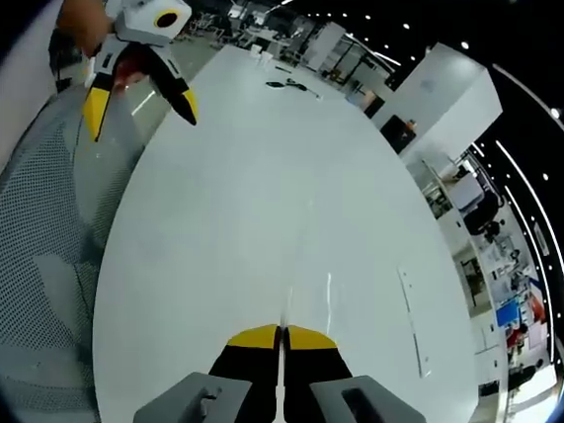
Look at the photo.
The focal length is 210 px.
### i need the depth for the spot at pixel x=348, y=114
1125 mm from the camera.

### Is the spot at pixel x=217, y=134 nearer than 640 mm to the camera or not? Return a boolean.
true

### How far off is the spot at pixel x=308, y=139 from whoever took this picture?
It's roughly 603 mm from the lens.

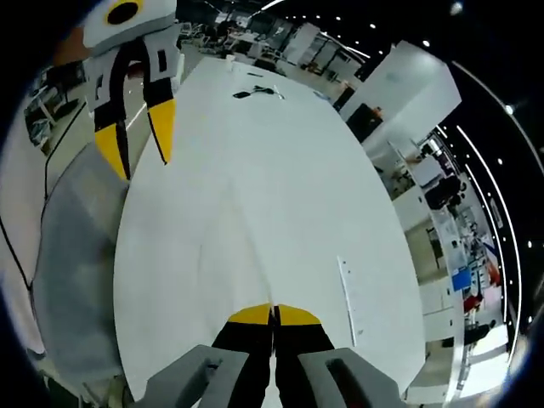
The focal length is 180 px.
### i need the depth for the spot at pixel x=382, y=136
2096 mm from the camera.

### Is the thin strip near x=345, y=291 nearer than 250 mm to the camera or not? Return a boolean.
false

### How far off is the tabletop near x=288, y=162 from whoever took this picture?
It's roughly 613 mm from the lens.

